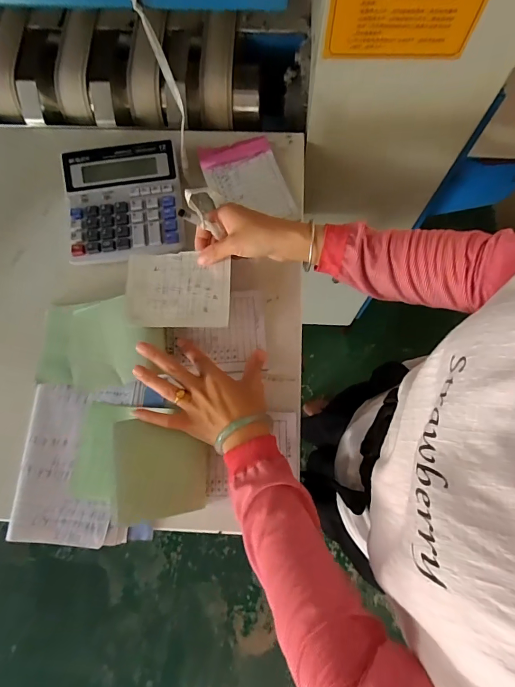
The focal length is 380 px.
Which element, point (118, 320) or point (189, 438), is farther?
point (118, 320)

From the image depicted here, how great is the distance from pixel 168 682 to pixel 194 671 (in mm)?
77

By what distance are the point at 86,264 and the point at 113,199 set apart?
9.7 cm

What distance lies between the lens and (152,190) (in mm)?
518

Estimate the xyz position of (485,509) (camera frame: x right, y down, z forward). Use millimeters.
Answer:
(118, 86, 195)

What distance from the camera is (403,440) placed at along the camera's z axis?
11.98 inches

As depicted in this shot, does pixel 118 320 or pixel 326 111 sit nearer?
pixel 118 320

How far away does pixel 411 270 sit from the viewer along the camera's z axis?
396 millimetres

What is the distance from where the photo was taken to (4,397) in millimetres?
577

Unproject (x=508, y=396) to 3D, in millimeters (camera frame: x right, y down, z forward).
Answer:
(142, 30, 214)

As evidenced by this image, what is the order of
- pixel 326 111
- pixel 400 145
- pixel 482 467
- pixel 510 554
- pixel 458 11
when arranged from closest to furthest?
pixel 510 554 < pixel 482 467 < pixel 458 11 < pixel 326 111 < pixel 400 145

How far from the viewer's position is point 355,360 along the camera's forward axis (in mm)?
1424

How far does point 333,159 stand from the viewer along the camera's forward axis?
60.6 centimetres

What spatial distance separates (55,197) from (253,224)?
366 mm

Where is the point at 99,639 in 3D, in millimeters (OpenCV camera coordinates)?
(-475, 890, 1137)

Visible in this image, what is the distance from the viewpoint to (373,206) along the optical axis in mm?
707

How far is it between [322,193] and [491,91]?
0.271 meters

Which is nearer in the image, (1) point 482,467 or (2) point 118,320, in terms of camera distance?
(1) point 482,467

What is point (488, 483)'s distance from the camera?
20.2 cm

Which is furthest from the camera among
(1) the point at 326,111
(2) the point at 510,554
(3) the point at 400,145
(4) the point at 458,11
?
(3) the point at 400,145

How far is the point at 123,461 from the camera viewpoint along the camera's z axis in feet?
1.276

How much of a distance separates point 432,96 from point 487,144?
509 millimetres

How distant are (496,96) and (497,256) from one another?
0.962ft
